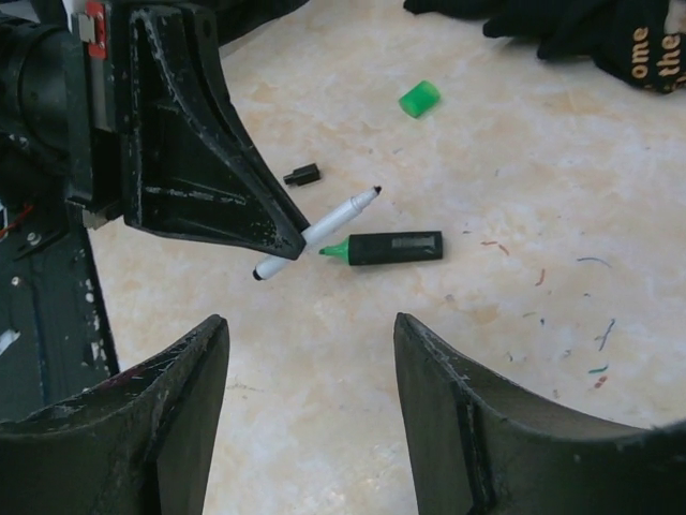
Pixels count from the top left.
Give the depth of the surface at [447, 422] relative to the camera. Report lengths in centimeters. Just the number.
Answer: 9.0
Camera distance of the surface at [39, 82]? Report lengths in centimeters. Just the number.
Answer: 19.6
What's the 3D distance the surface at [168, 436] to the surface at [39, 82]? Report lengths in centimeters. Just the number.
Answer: 18.6
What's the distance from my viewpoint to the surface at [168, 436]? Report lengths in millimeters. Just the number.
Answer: 85
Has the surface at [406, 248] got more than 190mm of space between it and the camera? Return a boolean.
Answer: True
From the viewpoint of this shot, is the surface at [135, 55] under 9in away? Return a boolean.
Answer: True
